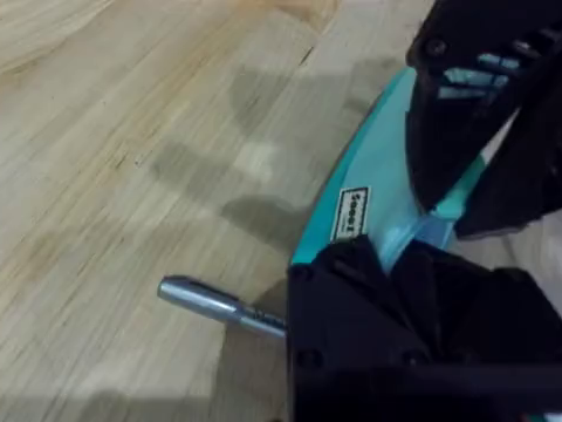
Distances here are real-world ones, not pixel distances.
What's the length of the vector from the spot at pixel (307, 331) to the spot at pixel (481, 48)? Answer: ~4.1 inches
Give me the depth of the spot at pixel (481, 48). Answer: ~5.2 inches
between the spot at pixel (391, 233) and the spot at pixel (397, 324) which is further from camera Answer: The spot at pixel (391, 233)
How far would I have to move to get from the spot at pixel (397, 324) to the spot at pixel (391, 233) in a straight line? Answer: ~2.1 inches
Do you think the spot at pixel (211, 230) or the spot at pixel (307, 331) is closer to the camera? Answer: The spot at pixel (307, 331)
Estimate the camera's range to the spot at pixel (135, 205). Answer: ~9.6 inches
